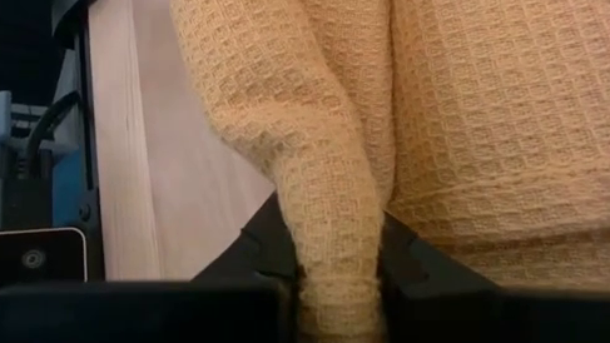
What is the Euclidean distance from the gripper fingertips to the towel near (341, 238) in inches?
1.5 inches.

